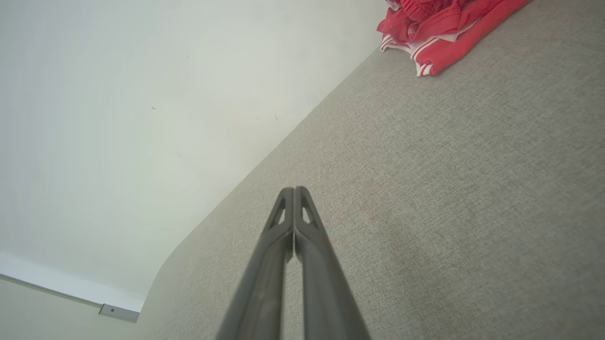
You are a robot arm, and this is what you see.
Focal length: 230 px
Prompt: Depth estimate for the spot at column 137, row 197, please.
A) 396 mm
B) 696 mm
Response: B

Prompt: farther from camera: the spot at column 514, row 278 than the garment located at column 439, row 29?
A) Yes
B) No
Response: B

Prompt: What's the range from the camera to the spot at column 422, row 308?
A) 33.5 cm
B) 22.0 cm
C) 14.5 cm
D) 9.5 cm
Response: C

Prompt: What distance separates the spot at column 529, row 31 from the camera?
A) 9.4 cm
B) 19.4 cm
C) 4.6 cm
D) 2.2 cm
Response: B

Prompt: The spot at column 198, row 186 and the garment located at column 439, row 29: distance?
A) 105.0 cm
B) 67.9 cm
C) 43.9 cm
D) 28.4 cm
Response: B

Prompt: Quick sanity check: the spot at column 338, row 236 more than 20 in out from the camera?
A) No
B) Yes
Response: A

